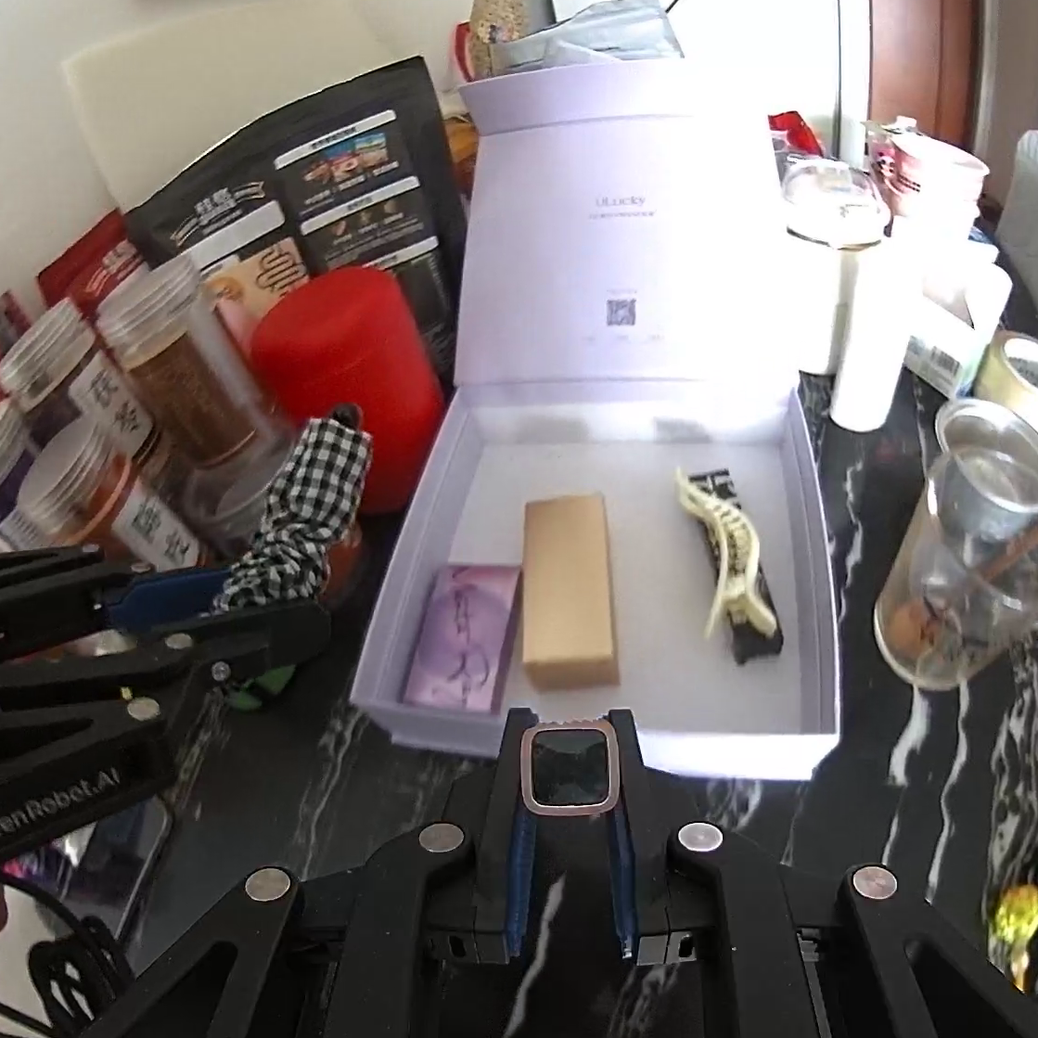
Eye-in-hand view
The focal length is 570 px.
Q: Scanning upward from the bottom edge of the image, which of the pink tube or the red canister do you hit last?
A: the red canister
Q: In a y-up frame laid over the photo, is the y component of the offset vector from the tan block @ 566,593 toward the pink tube positive or negative?
A: negative
Q: Cutting the photo along a vertical line between the tan block @ 566,593 and the red canister, which half, right or left, would the red canister end up in?
A: left
Q: If I crop a thin strip at a time from the right side, which of the red canister or the pink tube stays in the picture longer?
A: the red canister
Q: Would a gripper starting at the right edge of the image have more or less risk of hitting the open lavender box @ 814,593 than one at the left edge?
A: more
